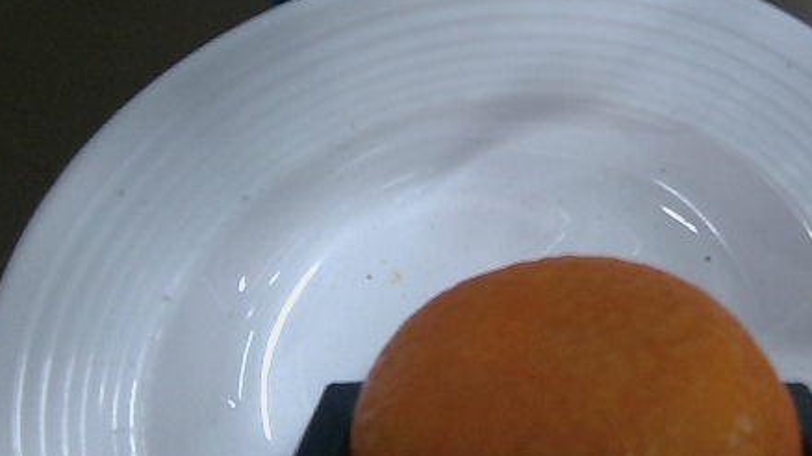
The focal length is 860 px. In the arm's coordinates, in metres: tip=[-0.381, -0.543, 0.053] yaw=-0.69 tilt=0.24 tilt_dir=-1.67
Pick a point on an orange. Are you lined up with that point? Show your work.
Orange: at (571, 406)
Going straight down, the gripper lands at: (511, 273)
Offset right in the picture ≈ -0.003 m
Offset up in the picture ≈ 0.023 m (as if seen from straight overhead; perspective puts the point's pixel below the landing spot)
Picture right, in the arm's axes = (cos(yaw), sin(yaw)) = (cos(-0.69), sin(-0.69)) = (0.771, -0.637)
Picture up, in the arm's axes = (-sin(yaw), cos(yaw)) = (0.637, 0.771)
Move = offset right · picture right + offset up · picture up = -0.003 · (0.771, -0.637) + 0.023 · (0.637, 0.771) = (0.012, 0.020) m
Target = tip + move = (-0.381, -0.543) + (0.012, 0.020) = (-0.369, -0.523) m
Length of the move = √(0.012² + 0.020²) = 0.023 m
Lined up (within 0.02 m)? 0.023 ≥ 0.02, so no
